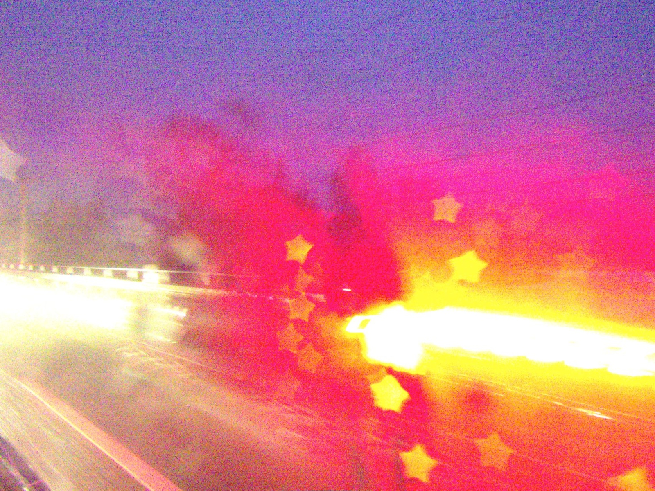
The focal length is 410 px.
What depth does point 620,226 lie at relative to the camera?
6.75 ft

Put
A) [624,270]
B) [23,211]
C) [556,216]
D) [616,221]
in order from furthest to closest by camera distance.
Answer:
1. [23,211]
2. [556,216]
3. [616,221]
4. [624,270]

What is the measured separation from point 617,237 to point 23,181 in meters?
36.4

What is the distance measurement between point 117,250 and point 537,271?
77218 mm

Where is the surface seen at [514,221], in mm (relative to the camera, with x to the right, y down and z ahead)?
(1064, -136, 2326)

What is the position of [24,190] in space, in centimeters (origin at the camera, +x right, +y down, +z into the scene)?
(-2190, -390, 2945)

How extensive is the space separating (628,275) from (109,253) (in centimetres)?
7757

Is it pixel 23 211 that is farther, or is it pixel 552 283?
pixel 23 211

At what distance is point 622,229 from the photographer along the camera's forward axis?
2038 millimetres

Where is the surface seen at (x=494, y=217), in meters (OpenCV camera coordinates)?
(0.97, -0.16, 2.37)

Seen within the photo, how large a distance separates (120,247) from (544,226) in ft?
254

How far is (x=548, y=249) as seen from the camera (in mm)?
2104

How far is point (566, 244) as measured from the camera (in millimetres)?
2117

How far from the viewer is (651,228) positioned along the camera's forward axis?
197 cm

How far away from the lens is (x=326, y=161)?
225cm

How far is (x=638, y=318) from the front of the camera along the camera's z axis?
1.84 m

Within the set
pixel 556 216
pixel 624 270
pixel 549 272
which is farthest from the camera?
pixel 549 272

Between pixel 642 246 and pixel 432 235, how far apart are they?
1387 millimetres

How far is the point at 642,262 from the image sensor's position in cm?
204

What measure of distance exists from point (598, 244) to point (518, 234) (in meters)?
0.37

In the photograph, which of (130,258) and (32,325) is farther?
(130,258)

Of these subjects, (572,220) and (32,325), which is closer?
(572,220)

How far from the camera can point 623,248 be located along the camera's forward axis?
1.98 meters
